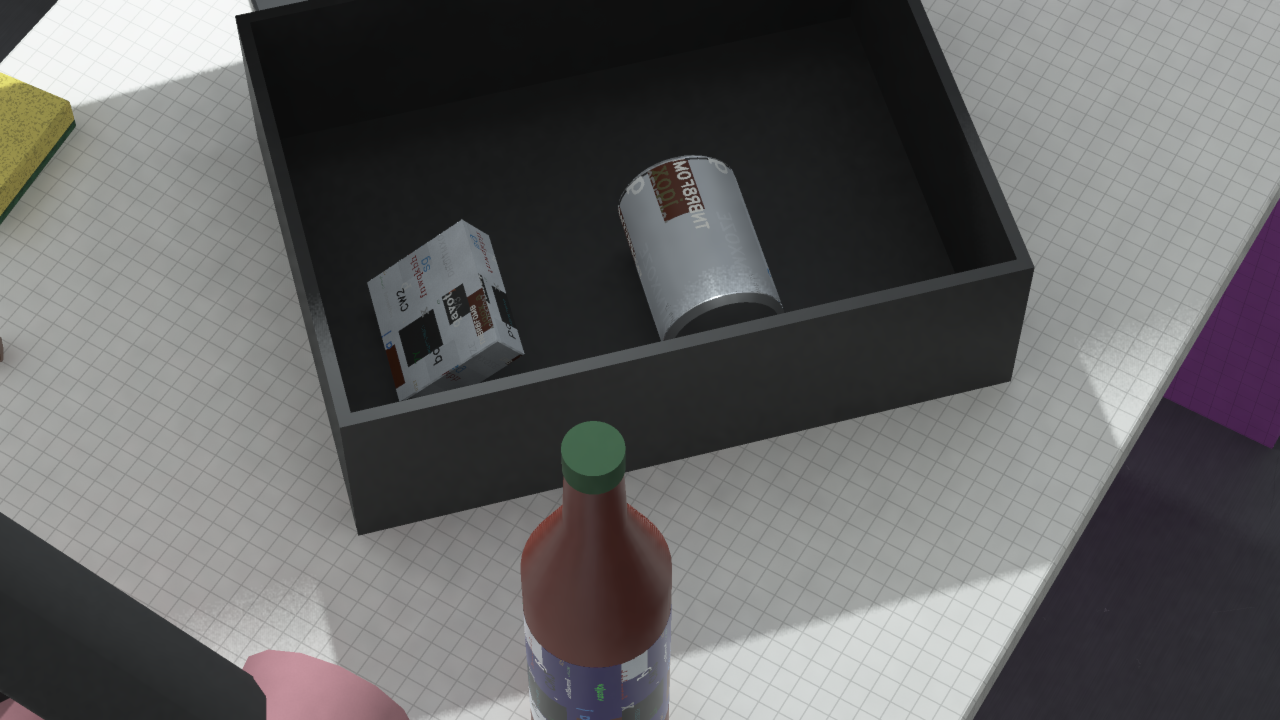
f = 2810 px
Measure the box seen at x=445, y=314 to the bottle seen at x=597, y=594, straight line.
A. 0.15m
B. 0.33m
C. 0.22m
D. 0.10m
B
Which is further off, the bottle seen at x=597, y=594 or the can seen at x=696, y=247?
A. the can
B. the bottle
A
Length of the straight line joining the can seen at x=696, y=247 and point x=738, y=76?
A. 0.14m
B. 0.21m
B
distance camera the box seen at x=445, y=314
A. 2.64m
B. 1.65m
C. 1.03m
B
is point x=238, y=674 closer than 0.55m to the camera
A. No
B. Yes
A
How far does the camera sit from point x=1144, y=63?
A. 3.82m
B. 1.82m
B
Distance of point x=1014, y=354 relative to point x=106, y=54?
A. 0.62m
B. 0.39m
A
